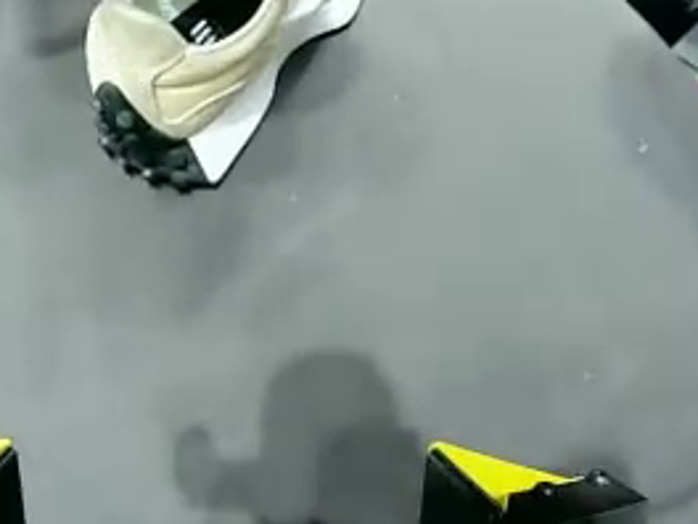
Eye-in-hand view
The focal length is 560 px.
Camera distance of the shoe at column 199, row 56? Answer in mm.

252 millimeters

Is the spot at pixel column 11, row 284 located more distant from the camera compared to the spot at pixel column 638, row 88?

no

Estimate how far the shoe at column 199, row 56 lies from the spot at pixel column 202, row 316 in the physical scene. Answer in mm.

138 millimeters

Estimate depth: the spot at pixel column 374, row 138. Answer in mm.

345 millimeters

